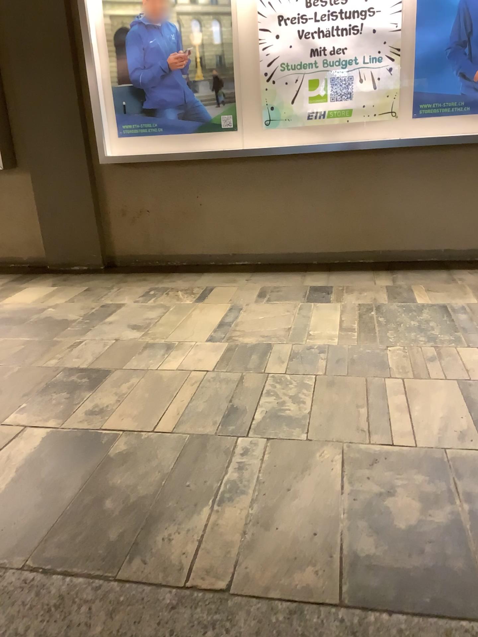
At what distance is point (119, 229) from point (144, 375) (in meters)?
2.07

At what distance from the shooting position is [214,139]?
351 cm

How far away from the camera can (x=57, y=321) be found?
111 inches

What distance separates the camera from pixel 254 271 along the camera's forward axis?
3.68 metres

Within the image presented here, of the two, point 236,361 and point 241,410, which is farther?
point 236,361

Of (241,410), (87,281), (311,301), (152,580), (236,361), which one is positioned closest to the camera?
(152,580)

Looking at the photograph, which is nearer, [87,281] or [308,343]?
[308,343]

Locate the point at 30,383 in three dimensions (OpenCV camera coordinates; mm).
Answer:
(-822, 283, 2096)

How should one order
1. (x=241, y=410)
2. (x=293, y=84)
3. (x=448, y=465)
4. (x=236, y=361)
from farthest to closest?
(x=293, y=84), (x=236, y=361), (x=241, y=410), (x=448, y=465)

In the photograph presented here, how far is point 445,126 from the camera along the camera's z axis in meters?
3.17

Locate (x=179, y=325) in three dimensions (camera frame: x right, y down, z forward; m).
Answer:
(-0.29, 0.07, 2.62)

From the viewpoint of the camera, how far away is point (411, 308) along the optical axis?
2.67 metres

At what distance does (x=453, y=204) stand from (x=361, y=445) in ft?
7.78

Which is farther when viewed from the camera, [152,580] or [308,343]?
[308,343]

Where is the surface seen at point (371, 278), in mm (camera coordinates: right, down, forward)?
(824, -203, 3287)

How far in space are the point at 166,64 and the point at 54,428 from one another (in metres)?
2.58

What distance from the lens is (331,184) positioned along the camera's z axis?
3.51m

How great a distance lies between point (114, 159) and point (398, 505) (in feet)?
10.2

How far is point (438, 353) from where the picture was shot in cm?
213

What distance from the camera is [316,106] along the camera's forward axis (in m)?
3.33

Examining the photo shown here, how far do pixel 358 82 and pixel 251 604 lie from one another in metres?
3.04

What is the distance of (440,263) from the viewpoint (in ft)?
11.4

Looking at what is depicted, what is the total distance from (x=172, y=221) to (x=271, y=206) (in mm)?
730
